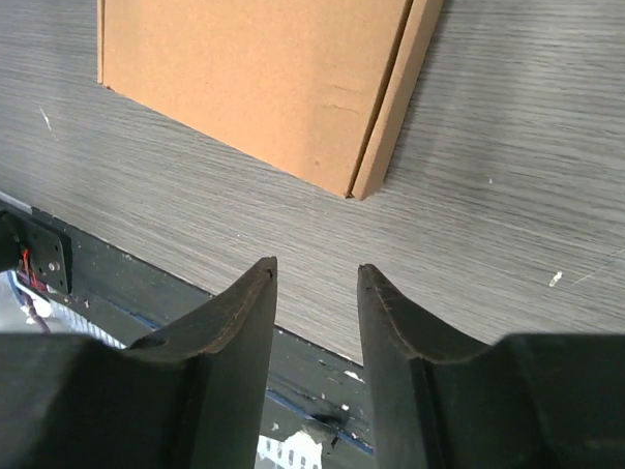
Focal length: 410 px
how much to nudge the hand left or right for the box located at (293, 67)
0.5 inches left
How far does the TCP still need to travel forward to reach the level of the box?
3.6 inches
